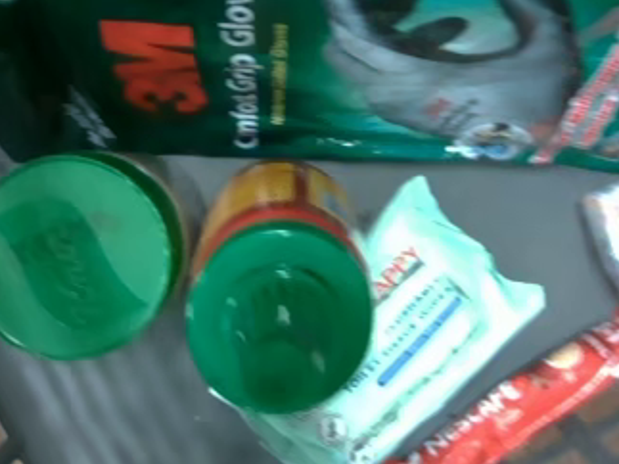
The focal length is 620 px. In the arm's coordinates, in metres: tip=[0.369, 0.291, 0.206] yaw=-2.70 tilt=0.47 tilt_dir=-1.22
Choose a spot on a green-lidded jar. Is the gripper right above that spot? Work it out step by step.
Green-lidded jar: at (280, 296)
Going straight down, the gripper lands at: (304, 307)
Gap right in the image ~ -0.005 m
Gap up in the image ~ 0.003 m
Image right, in the arm's axes = (cos(yaw), sin(yaw)) = (cos(-2.70), sin(-2.70)) = (-0.904, -0.427)
Image up, in the arm's axes = (-sin(yaw), cos(yaw)) = (0.427, -0.904)
Move = gap right * image right + gap up * image up = -0.005 * (-0.904, -0.427) + 0.003 * (0.427, -0.904) = (0.006, -0.001) m
New position = tip + move = (0.369, 0.291) + (0.006, -0.001) = (0.375, 0.290) m
Length of the move = sqrt(0.006**2 + (-0.001)**2) = 0.006 m
Lined up (within 0.02 m)? 0.006 < 0.02, so yes
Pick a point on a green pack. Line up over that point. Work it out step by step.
Green pack: at (215, 25)
Going straight down, the gripper lands at: (304, 307)
Gap right in the image ~ -0.027 m
Gap up in the image ~ 0.074 m
Image right, in the arm's axes = (cos(yaw), sin(yaw)) = (cos(-2.70), sin(-2.70)) = (-0.904, -0.427)
Image up, in the arm's axes = (-sin(yaw), cos(yaw)) = (0.427, -0.904)
Move = gap right * image right + gap up * image up = -0.027 * (-0.904, -0.427) + 0.074 * (0.427, -0.904) = (0.056, -0.055) m
New position = tip + move = (0.369, 0.291) + (0.056, -0.055) = (0.425, 0.236) m
Length of the move = sqrt(0.056**2 + (-0.055)**2) = 0.078 m
Already lined up (within 0.02 m)? 0.078 >= 0.02, so no
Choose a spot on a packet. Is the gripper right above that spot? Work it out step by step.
Packet: at (455, 307)
Going straight down, the gripper lands at: (304, 307)
Gap right in the image ~ 0.065 m
Gap up in the image ~ -0.028 m
Image right, in the arm's axes = (cos(yaw), sin(yaw)) = (cos(-2.70), sin(-2.70)) = (-0.904, -0.427)
Image up, in the arm's axes = (-sin(yaw), cos(yaw)) = (0.427, -0.904)
Move = gap right * image right + gap up * image up = 0.065 * (-0.904, -0.427) + (-0.028) * (0.427, -0.904) = (-0.071, -0.002) m
New position = tip + move = (0.369, 0.291) + (-0.071, -0.002) = (0.298, 0.289) m
Length of the move = sqrt((-0.071)**2 + (-0.002)**2) = 0.071 m
Lined up (within 0.02 m)? 0.071 >= 0.02, so no
